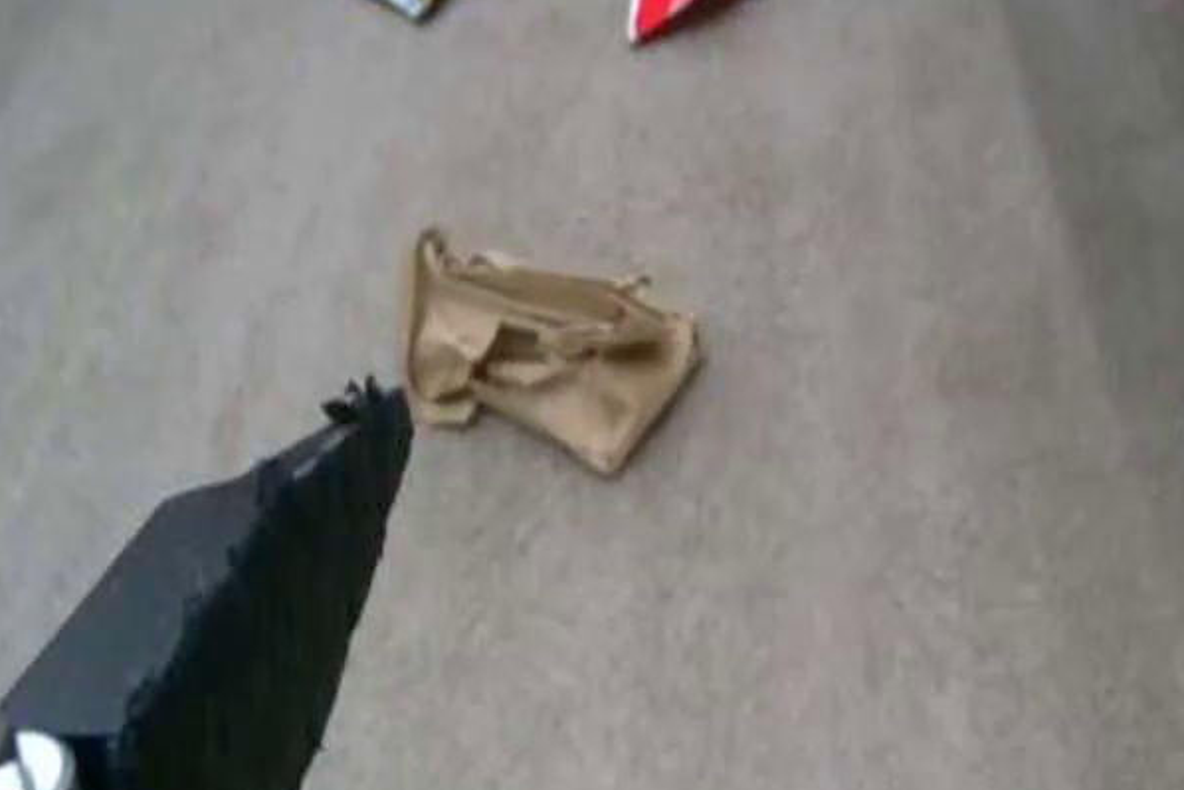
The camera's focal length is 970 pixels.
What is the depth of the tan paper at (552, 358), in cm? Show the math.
Physical span ≈ 15.1 cm
Edges: (406, 325), (679, 388)
Apparent span = sqrt((679 - 406)^2 + (388 - 325)^2) = 280 px
Distance = focal length * physical span / apparent span = 970 * 15.1 / 280 = 52.3 cm
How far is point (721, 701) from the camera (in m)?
0.412
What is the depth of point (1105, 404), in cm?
46.6
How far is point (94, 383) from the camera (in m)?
0.579
